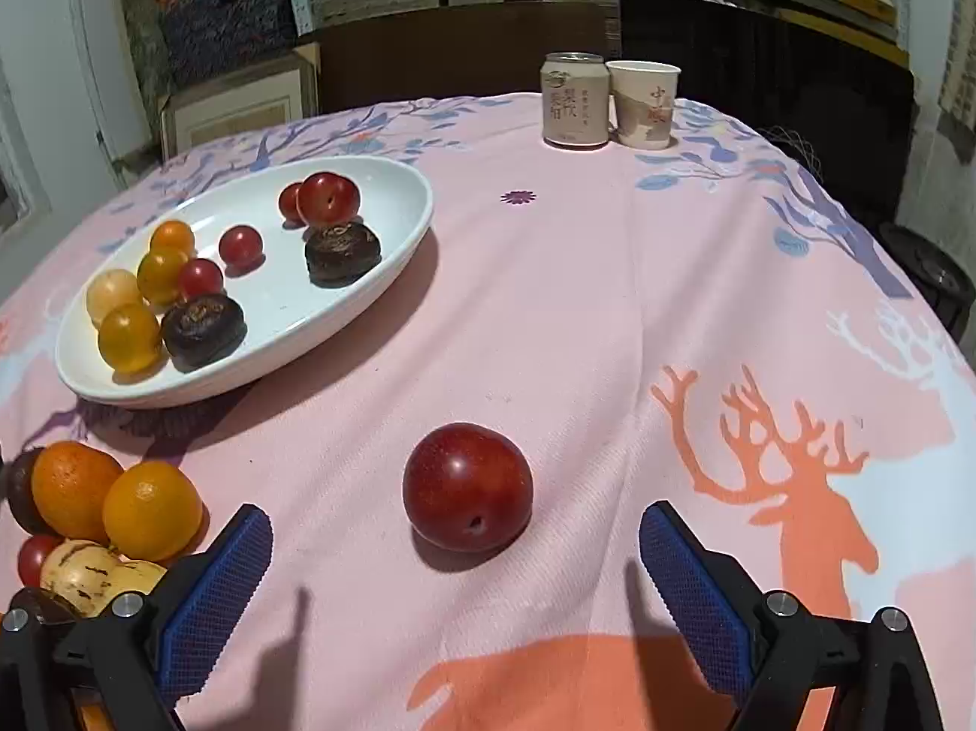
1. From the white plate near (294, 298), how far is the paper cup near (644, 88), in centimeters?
My estimate is 35 centimeters.
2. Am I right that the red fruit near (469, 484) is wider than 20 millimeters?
Yes
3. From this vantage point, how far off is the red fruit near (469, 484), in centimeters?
12 centimeters from the camera.
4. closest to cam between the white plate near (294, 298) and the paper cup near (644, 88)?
Going with the white plate.
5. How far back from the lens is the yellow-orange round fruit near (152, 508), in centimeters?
Around 13 centimeters.
